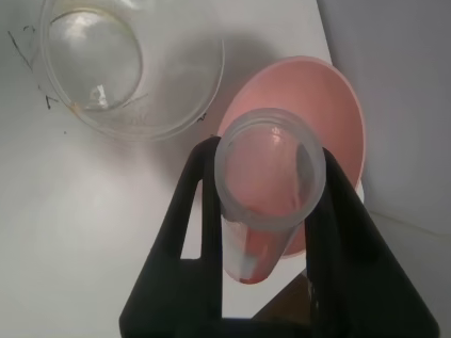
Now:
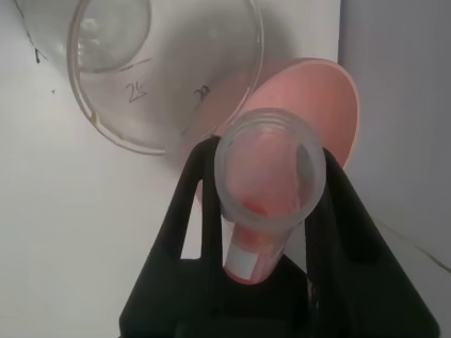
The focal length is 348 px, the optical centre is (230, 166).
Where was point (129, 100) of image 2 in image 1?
[136, 133]
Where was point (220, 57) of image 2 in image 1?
[214, 83]
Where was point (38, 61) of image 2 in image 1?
[50, 107]
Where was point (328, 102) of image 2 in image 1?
[327, 104]
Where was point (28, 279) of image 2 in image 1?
[65, 325]
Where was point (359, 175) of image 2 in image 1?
[392, 182]
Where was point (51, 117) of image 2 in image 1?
[67, 157]
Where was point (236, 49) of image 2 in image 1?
[228, 74]
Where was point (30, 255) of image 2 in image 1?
[64, 297]
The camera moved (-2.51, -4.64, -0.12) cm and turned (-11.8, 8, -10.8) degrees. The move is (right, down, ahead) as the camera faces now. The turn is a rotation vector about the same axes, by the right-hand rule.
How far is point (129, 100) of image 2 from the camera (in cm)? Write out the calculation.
In image 1: (136, 133)
Lens distortion: small
With the camera's turn undone = (136, 133) rotated by (11.8, -8, 10.8) degrees = (91, 31)
Parallax in y = 31 − 100 = -69 px
Pixels from centre = 31 − 166 = -135 px
Depth = (focal length × move down − pixels from centre × move ahead) / parallax = (348 × (-4.64) − (-135) × (-0.12)) / (-69) = (-1614.72 − 16.2) / (-69) = -1630.92 / (-69) = 23.6 cm
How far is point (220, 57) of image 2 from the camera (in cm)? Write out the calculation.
In image 1: (214, 83)
Lens distortion: small
With the camera's turn undone = (214, 83) rotated by (11.8, -8, 10.8) degrees = (186, -6)
Parallax in y = -6 − 57 = -63 px
Pixels from centre = -6 − 166 = -172 px
Depth = (focal length × move down − pixels from centre × move ahead) / parallax = (348 × (-4.64) − (-172) × (-0.12)) / (-63) = (-1614.72 − 20.64) / (-63) = -1635.36 / (-63) = 26.0 cm
